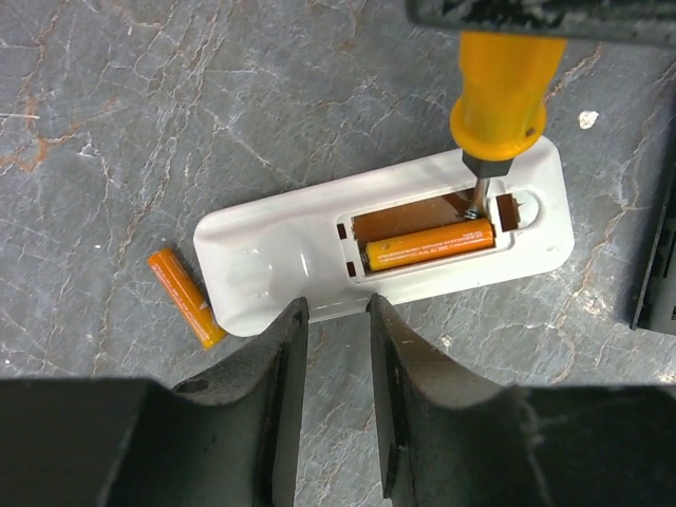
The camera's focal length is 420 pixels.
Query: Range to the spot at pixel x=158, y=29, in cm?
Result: ~15.9 cm
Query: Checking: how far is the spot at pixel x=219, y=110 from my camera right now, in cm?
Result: ~16.1 cm
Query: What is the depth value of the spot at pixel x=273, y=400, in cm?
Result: ~7.8 cm
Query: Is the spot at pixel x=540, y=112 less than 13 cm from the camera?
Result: yes
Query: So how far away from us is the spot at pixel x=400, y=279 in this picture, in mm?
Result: ~147 mm
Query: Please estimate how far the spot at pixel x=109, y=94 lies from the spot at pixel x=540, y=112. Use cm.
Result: ~16.0 cm
